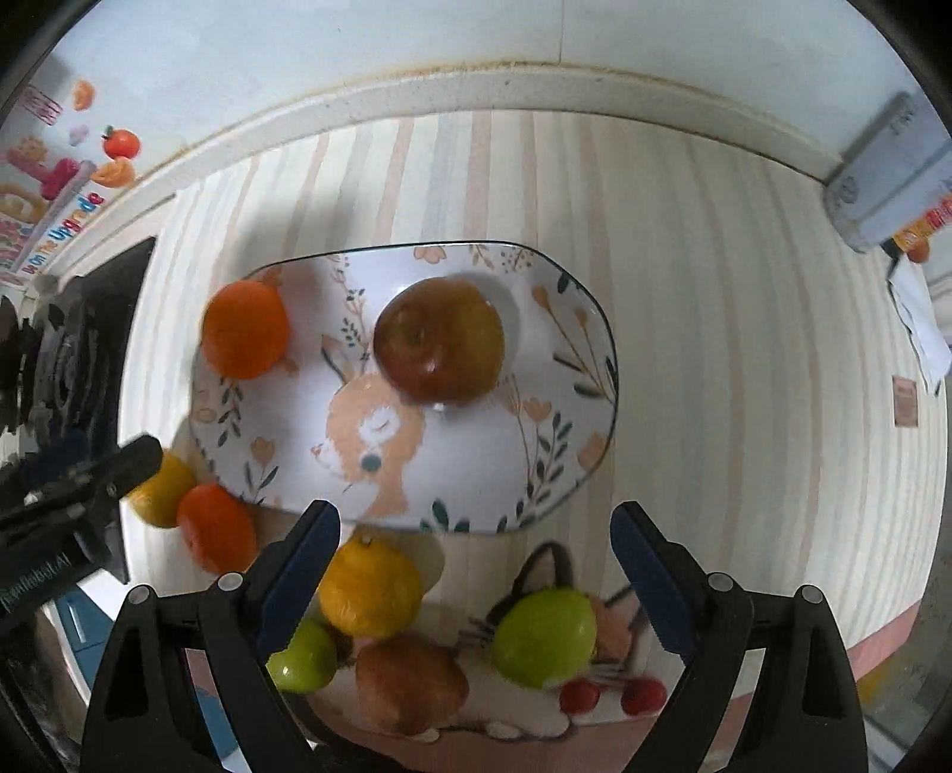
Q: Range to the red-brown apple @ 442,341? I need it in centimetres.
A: 15.5cm
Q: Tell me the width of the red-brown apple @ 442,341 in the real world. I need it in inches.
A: 2.4in
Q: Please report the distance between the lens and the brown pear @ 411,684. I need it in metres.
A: 0.148m
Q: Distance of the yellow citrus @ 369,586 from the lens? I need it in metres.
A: 0.161m
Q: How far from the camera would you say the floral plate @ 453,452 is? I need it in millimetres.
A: 203mm
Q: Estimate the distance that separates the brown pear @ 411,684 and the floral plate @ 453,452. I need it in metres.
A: 0.133m
